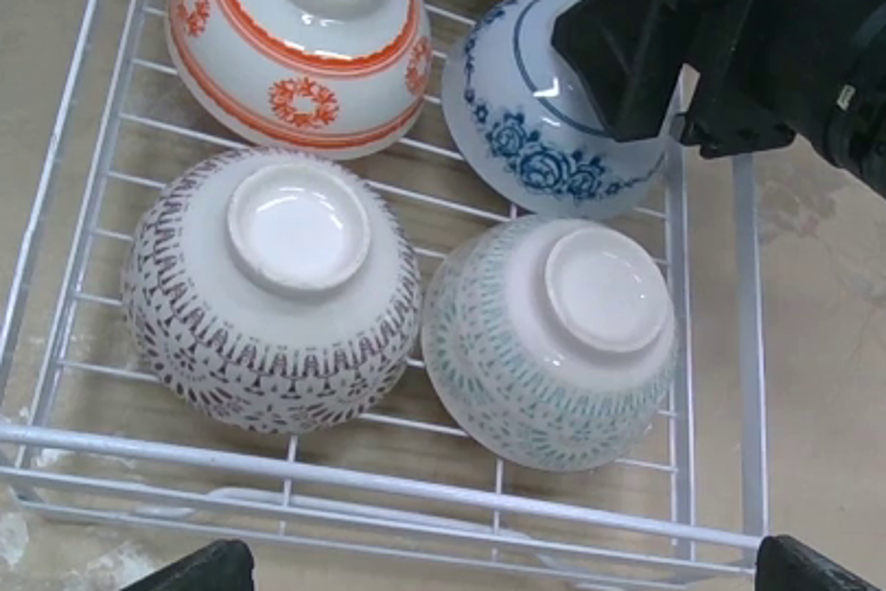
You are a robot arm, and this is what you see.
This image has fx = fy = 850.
How far forward of the tool tip is the dish rack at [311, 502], along the tool axis? Reply in plain English. About 12.5 cm.
Side of the dish rack with respect to the end effector: left or right? Reply in plain English. I'm going with left.
